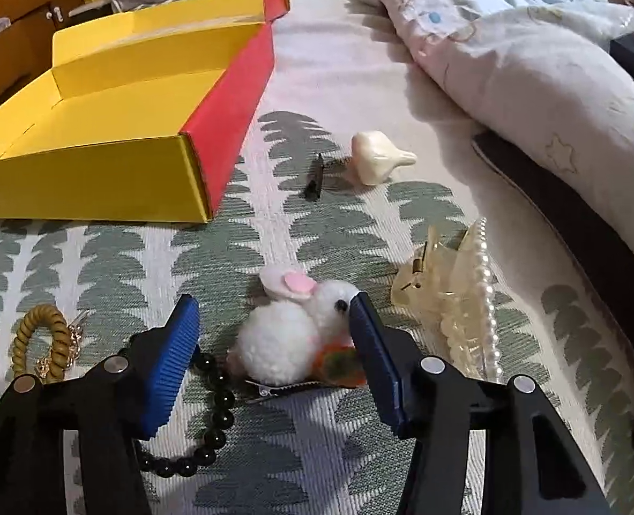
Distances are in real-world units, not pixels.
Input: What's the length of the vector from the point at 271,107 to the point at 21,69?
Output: 1.261 metres.
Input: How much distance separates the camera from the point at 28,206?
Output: 0.162 metres.
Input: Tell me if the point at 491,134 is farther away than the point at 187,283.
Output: Yes.
